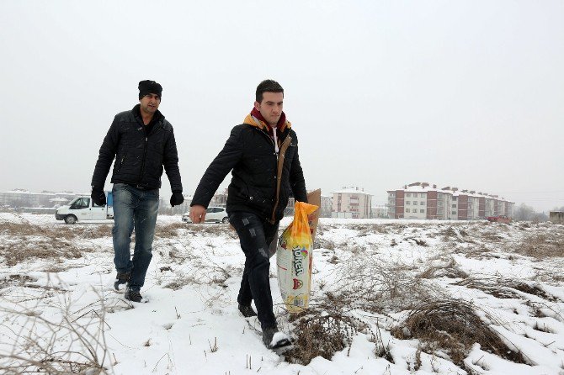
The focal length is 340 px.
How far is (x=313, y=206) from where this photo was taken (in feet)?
8.63

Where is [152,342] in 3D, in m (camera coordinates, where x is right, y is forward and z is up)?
(-0.82, 2.12, -0.98)

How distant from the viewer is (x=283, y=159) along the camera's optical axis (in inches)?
104

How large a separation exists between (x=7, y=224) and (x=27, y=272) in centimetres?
765

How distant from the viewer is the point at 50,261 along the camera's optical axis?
15.1 feet

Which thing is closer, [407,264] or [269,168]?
[269,168]

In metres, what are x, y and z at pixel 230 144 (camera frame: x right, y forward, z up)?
(-0.39, 2.56, 0.33)

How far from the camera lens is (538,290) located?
127 inches

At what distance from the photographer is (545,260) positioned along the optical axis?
17.9 ft

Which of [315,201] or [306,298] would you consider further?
[315,201]

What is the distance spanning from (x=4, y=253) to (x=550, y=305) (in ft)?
21.8

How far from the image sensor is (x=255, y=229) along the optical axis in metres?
2.45

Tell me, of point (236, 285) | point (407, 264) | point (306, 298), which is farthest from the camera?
point (407, 264)

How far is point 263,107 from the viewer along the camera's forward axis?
2.63 m

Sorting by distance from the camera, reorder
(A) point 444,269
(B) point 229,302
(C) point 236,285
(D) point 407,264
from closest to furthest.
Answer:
(B) point 229,302 → (C) point 236,285 → (A) point 444,269 → (D) point 407,264

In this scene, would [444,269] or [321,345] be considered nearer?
[321,345]

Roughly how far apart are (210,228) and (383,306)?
9.75 m

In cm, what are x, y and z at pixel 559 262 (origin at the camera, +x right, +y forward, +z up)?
(399, 484, -108)

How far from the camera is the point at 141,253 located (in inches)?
123

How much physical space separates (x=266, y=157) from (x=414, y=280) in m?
1.80

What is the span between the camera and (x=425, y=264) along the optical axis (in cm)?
536

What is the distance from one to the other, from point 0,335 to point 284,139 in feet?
7.49

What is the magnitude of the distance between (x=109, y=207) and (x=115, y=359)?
21.6m
